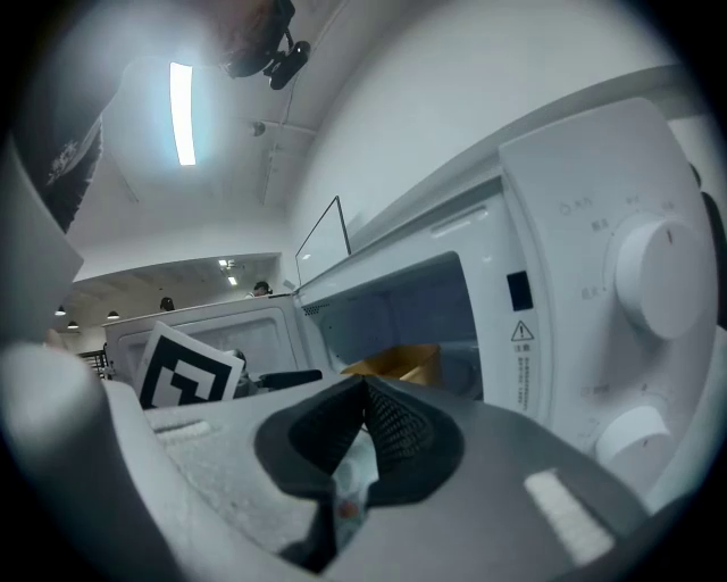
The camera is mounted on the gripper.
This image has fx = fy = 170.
distance from camera to the surface at column 342, row 326, in m? 0.396
How far is the surface at column 308, row 341 from the surface at column 400, row 325, in m? 0.282
Can you estimate how far the surface at column 217, row 233 is from the surface at column 306, row 296, in m? 3.141
Less than 1.1 metres from the camera: is that where the surface at column 400, row 325 is? yes
